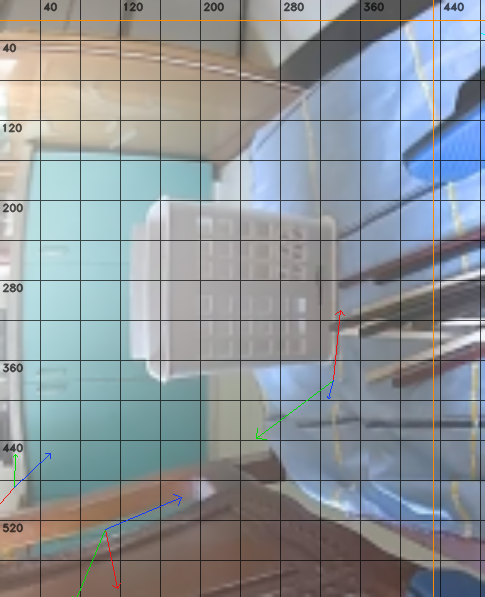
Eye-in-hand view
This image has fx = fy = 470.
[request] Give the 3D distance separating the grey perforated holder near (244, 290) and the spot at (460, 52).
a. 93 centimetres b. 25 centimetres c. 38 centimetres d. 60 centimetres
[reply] b.
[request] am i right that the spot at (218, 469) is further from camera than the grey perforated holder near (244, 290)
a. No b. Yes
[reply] b.
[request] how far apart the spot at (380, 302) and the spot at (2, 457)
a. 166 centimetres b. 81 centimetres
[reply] a.
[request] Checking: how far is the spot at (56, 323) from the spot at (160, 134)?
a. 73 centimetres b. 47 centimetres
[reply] a.
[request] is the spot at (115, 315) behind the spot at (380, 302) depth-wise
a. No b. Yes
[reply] b.
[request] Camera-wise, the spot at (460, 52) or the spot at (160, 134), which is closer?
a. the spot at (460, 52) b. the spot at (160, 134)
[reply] a.
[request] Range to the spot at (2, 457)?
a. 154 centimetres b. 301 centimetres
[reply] a.
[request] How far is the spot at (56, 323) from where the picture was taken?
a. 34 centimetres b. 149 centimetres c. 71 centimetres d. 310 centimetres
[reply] b.
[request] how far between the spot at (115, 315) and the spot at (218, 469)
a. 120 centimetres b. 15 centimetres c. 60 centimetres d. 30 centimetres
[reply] a.
